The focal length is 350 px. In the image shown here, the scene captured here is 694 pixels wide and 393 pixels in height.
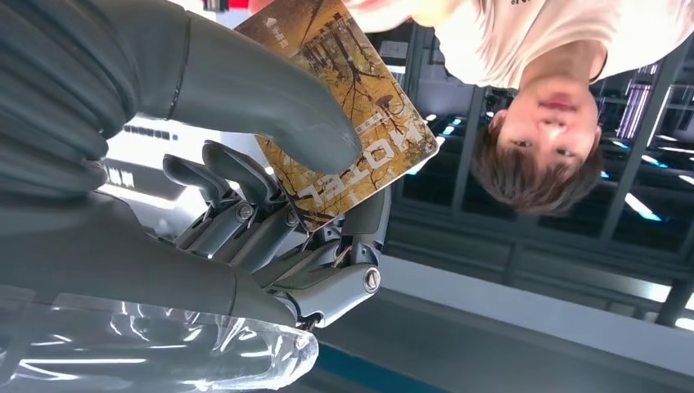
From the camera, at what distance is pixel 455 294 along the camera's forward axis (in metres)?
3.017

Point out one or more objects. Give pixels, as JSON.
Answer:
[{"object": "golden-brown key card", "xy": [348, 107]}]

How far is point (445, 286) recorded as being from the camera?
306.1 cm

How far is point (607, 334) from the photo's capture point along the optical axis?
250.4cm
